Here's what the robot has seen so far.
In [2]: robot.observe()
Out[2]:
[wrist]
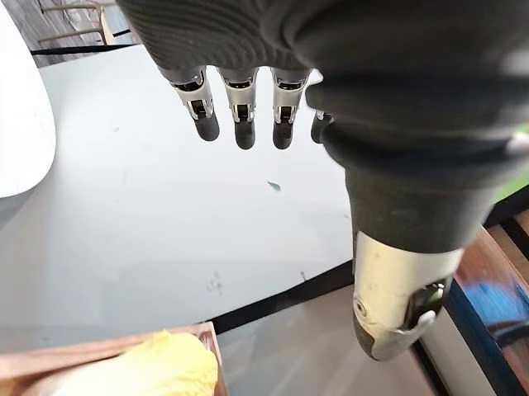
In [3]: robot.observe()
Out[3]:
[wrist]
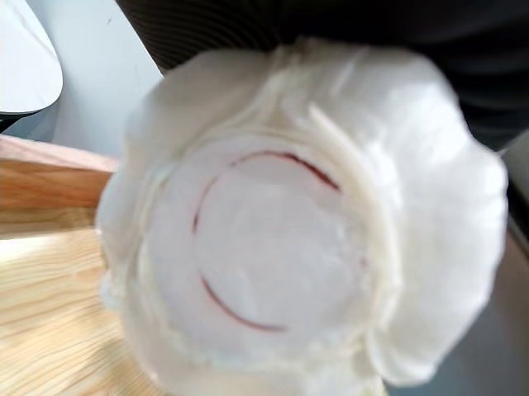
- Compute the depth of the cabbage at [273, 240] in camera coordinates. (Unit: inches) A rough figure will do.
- 4 inches
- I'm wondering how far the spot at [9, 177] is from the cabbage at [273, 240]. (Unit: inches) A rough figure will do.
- 6 inches
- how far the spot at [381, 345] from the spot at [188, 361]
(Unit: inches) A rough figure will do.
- 3 inches
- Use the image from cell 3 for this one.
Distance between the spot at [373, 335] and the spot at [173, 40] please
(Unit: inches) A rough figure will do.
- 5 inches
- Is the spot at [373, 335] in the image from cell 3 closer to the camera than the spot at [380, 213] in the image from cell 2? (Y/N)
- N
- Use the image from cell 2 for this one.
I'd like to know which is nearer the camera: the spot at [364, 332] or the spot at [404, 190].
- the spot at [404, 190]
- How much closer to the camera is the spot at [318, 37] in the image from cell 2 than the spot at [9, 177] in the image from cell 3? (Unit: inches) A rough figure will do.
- 3 inches
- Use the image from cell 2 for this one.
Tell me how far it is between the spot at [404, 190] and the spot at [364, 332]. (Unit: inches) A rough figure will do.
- 3 inches
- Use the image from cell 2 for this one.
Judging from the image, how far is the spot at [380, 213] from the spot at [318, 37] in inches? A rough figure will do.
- 2 inches
